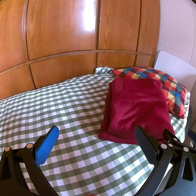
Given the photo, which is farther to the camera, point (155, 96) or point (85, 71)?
point (85, 71)

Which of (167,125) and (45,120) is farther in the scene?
(45,120)

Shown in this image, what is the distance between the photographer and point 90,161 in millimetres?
165

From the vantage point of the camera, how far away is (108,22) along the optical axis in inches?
16.59

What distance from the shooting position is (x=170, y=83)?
0.42 metres

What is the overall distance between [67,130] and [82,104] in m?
0.12

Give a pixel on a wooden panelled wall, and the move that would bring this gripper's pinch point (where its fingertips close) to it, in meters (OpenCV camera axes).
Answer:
(66, 37), offset (-0.155, -0.346, 0.253)

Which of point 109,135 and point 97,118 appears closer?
point 109,135

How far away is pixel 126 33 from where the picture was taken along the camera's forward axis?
52.4cm

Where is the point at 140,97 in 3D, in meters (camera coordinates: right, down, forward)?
(0.130, -0.001, 0.264)

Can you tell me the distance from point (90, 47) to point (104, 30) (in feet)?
0.47

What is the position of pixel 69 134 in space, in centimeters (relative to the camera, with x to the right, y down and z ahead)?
(-7.3, 9.3, 21.9)

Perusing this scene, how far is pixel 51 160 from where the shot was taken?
153 millimetres

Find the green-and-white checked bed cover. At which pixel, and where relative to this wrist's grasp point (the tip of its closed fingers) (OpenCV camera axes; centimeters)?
(51,108), offset (-15.8, -0.2, 16.2)

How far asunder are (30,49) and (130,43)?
0.65m

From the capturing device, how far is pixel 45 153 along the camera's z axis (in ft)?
0.22

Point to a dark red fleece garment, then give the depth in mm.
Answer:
(135, 110), 229 mm

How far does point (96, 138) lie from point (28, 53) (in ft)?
1.59

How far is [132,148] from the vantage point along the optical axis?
195 millimetres

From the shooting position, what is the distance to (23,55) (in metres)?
0.32
